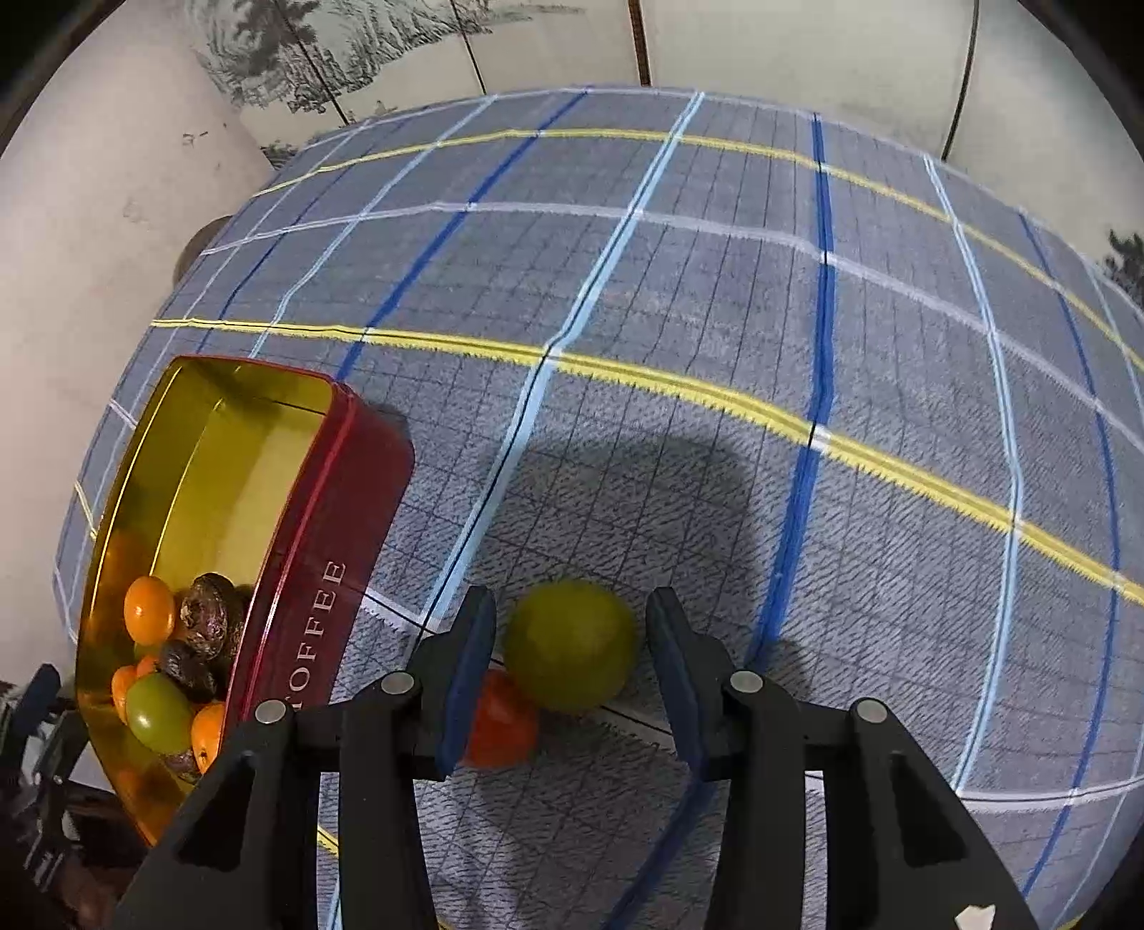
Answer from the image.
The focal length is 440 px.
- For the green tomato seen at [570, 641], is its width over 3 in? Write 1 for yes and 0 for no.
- 0
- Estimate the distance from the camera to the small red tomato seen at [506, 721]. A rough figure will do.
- 4 in
